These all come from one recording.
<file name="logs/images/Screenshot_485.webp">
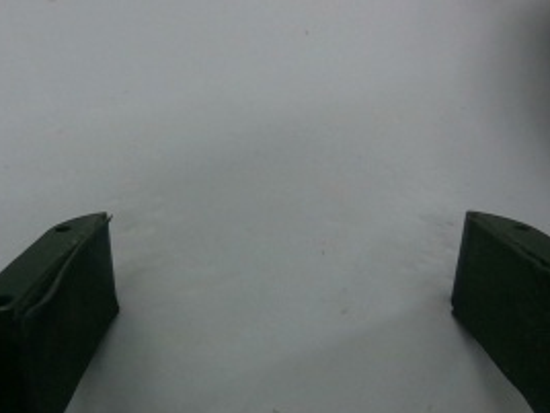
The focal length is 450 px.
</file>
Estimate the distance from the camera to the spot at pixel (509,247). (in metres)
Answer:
About 0.075 meters.
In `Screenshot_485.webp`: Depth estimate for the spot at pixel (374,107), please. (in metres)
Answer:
About 0.133 meters.
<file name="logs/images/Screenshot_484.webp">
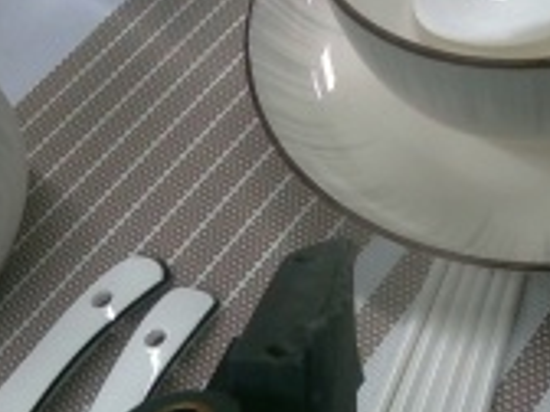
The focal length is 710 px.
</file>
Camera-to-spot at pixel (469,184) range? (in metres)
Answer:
About 0.203 meters.
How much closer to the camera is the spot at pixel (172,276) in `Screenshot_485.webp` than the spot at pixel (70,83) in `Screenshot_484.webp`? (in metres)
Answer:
0.185 meters.
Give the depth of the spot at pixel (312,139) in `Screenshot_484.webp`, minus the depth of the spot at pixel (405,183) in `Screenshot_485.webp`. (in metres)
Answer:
0.094 meters.
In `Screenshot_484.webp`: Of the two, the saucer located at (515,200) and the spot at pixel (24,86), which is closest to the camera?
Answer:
The saucer located at (515,200).
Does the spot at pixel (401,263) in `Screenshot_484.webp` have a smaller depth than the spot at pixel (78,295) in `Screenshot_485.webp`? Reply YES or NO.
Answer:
NO.
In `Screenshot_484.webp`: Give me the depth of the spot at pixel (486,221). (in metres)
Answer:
About 0.192 meters.
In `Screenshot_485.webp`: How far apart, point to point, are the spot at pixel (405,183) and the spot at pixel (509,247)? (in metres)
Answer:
About 0.047 meters.
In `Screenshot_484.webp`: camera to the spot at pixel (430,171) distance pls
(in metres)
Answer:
About 0.209 meters.
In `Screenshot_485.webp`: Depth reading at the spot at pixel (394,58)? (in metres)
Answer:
About 0.144 meters.
